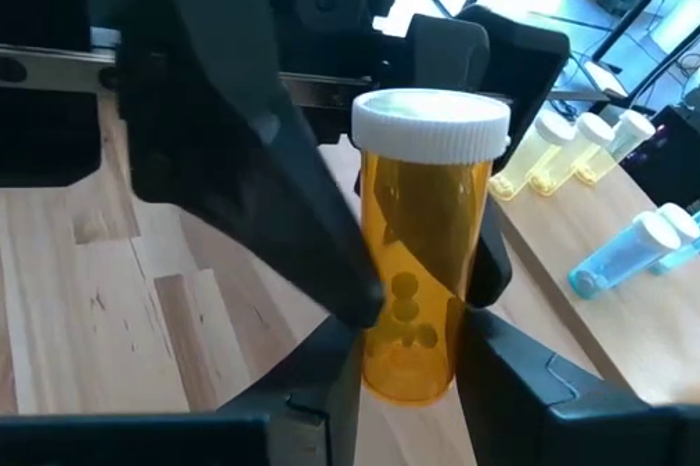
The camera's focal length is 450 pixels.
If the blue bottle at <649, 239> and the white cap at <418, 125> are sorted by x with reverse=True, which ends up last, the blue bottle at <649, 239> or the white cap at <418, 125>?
the white cap
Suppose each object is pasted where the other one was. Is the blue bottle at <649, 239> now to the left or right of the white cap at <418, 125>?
left
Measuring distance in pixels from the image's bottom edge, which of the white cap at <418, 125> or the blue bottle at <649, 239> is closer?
the blue bottle
